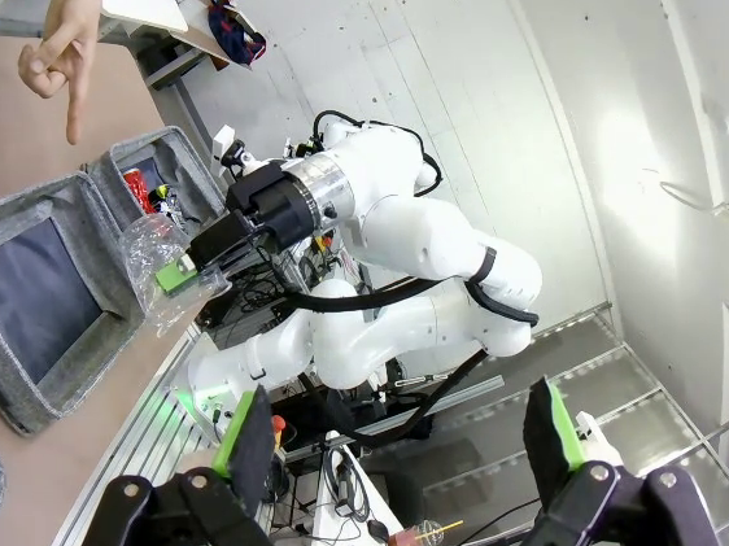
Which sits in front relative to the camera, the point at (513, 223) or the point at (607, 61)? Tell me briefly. The point at (607, 61) is the nearer one.
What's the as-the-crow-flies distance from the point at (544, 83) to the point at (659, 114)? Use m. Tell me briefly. I get 1.22 metres.
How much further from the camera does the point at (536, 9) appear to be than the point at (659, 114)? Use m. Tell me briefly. Around 0.72 metres, I think.
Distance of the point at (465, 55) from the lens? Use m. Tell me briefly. It's roughly 3.20 metres from the lens.
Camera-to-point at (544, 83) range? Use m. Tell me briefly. Roughly 3.25 metres from the viewpoint.
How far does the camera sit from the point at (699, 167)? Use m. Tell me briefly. Around 2.03 metres.
